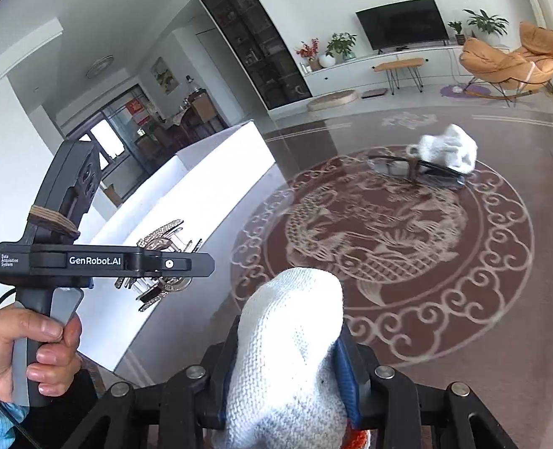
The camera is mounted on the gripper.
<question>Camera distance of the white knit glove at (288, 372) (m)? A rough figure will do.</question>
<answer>The white knit glove at (288, 372) has a depth from the camera of 0.08 m.</answer>
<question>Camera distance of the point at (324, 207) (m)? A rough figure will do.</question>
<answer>The point at (324, 207) has a depth from the camera of 0.34 m.</answer>
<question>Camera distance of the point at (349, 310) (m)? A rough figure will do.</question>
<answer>The point at (349, 310) has a depth from the camera of 0.21 m.</answer>
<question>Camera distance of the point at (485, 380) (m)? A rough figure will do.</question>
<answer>The point at (485, 380) has a depth from the camera of 0.11 m.</answer>
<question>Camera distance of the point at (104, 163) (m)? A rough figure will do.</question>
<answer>The point at (104, 163) has a depth from the camera of 4.46 m.</answer>
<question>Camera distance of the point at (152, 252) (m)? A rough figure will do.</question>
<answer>The point at (152, 252) has a depth from the camera of 0.17 m.</answer>
